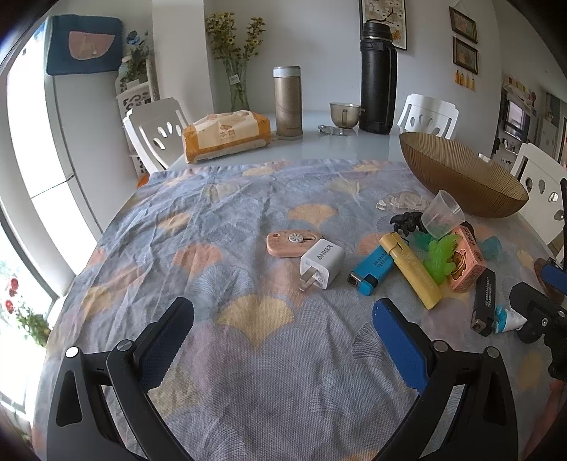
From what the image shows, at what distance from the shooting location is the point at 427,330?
13.1cm

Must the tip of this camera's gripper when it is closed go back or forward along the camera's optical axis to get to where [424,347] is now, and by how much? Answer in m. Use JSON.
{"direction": "back", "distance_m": 0.070}

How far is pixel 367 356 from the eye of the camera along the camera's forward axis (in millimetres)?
124

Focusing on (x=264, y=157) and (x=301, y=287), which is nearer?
(x=301, y=287)

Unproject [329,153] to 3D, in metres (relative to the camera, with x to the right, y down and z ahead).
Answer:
(0.099, -0.171, 0.419)

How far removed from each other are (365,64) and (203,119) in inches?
19.84

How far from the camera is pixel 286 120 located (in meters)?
0.485

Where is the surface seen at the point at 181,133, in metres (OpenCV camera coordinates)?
(-0.380, -0.392, 0.701)

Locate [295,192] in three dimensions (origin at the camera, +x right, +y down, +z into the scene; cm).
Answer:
(1.9, -6.2, 29.4)

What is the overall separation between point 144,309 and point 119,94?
1.091m

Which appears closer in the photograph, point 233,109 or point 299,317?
point 299,317

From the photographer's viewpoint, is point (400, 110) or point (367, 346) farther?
point (400, 110)

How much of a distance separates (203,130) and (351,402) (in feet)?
1.579

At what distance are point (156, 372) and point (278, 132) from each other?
55.9cm

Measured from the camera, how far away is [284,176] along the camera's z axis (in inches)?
12.86

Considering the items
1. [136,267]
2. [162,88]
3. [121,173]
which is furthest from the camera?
[121,173]

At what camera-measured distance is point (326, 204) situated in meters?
0.269

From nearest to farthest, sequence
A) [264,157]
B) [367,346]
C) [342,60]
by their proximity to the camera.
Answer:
[367,346]
[264,157]
[342,60]

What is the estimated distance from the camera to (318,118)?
750 mm

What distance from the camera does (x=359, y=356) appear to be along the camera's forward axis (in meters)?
0.125

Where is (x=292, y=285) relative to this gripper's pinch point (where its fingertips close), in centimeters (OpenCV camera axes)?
(1.0, 0.5, 4.5)

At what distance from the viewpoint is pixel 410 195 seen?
25.9cm

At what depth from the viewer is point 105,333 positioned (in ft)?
0.434

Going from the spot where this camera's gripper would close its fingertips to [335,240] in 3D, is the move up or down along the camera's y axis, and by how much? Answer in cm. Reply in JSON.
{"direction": "up", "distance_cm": 3.1}

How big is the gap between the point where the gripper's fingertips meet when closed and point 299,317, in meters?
0.036

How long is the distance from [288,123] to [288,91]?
0.272 ft

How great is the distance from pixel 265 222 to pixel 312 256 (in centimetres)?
9.2
